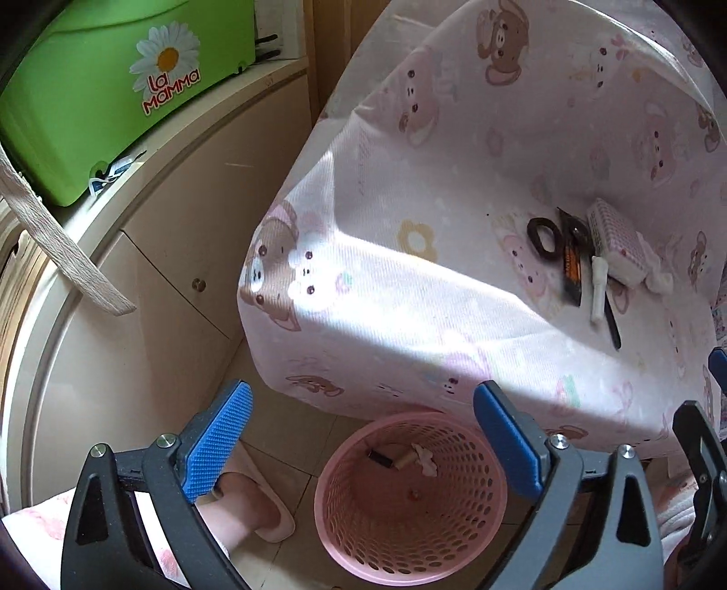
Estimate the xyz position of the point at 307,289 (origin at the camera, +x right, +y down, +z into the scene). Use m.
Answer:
(-0.030, -0.007, 0.153)

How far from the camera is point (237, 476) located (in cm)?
38.7

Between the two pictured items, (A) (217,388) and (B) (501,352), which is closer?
(B) (501,352)

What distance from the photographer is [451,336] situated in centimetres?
14.3

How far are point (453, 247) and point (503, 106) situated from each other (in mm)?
151

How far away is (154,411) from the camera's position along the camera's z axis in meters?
0.323

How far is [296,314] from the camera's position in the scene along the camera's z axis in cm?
14.8

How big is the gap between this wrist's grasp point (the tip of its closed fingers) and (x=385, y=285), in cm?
5.3

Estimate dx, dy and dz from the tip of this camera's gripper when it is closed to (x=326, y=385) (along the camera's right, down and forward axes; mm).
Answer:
(-43, 66, 197)

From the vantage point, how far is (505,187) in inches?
7.93

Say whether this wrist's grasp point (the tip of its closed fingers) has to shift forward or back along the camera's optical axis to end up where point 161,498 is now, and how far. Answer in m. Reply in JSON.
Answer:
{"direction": "back", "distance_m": 0.089}

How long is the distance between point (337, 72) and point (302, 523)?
3.250 ft

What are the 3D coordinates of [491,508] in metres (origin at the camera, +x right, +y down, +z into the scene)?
(0.174, 0.275, 0.267)

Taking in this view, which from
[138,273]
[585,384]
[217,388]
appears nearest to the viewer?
[585,384]

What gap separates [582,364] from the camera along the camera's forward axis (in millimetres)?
134

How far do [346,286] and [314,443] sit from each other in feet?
1.472

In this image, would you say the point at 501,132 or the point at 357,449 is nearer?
the point at 501,132

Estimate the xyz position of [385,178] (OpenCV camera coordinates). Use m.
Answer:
(0.017, -0.090, 0.185)

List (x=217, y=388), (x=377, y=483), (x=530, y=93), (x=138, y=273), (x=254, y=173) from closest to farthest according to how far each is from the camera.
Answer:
(x=530, y=93) < (x=138, y=273) < (x=254, y=173) < (x=377, y=483) < (x=217, y=388)

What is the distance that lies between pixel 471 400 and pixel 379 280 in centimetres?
9.2

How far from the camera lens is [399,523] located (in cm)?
39.7

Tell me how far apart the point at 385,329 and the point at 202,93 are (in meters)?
0.432

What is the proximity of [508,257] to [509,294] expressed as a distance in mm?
30

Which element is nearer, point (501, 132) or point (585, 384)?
point (585, 384)

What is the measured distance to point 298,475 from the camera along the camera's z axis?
18.13 inches

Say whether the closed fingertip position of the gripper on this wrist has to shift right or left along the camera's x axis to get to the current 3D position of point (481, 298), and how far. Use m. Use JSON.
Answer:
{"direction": "right", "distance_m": 0.071}

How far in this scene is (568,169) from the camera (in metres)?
0.189
